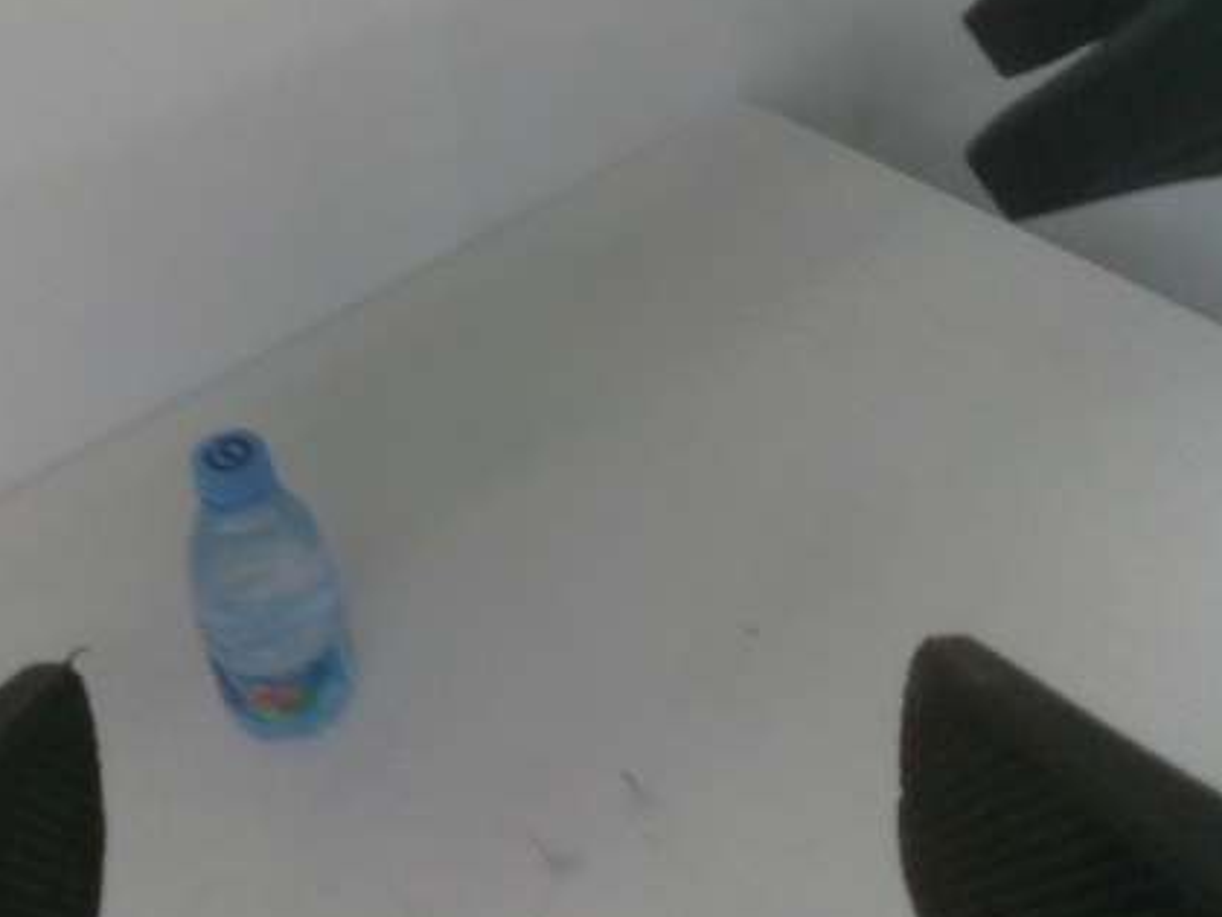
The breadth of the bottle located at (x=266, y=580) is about 0.062 metres.
